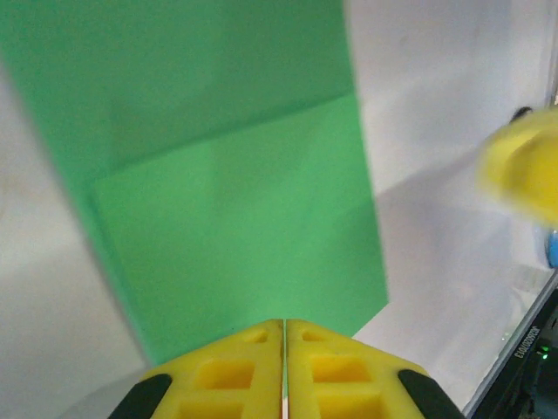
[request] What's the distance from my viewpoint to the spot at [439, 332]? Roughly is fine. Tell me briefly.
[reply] Roughly 199 mm.
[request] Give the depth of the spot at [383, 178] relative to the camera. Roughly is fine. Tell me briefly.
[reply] Around 143 mm.
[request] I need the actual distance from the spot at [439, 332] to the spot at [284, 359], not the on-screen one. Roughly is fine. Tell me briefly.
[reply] About 161 mm, straight-line.
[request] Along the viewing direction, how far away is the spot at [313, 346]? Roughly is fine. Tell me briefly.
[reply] Looks like 74 mm.
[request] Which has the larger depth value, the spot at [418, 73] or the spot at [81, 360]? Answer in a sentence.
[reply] The spot at [418, 73] lies farther out.
